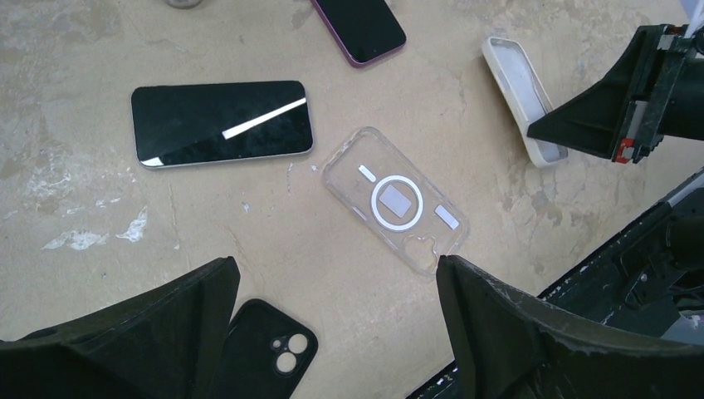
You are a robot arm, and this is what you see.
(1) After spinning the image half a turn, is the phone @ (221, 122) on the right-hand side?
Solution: yes
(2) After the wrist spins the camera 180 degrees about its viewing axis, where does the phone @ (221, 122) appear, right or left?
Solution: right
